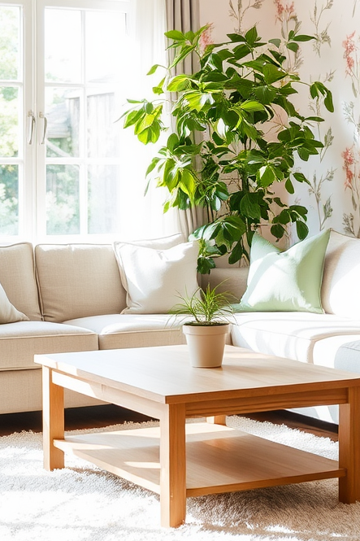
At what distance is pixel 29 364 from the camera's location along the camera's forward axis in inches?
203

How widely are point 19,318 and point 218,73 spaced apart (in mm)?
1682

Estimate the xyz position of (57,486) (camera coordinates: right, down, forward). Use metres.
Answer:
(-0.45, 0.78, 4.21)

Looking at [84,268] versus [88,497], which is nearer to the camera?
[88,497]

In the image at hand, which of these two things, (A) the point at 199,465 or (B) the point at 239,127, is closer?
(A) the point at 199,465

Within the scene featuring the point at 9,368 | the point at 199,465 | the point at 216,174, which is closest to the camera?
the point at 199,465

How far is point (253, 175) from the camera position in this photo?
5.99 metres

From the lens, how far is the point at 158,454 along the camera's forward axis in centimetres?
413

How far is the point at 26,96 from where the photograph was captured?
6172 millimetres

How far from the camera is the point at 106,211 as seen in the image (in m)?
6.48

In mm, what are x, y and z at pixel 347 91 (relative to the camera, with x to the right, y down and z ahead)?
(924, -987, 6310)

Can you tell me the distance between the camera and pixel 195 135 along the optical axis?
21.6ft

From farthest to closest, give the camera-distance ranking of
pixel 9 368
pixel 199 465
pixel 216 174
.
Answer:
pixel 216 174 > pixel 9 368 > pixel 199 465

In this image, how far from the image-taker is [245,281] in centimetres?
624

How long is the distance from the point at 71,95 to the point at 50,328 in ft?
5.23

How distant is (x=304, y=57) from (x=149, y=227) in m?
1.37

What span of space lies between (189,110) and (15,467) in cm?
230

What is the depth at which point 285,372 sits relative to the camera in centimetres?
407

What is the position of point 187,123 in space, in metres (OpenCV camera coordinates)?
(0.04, -0.77, 6.01)

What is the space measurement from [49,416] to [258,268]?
190 cm

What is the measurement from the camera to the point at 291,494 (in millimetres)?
4104

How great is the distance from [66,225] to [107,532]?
2.97 m

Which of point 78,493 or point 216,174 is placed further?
point 216,174
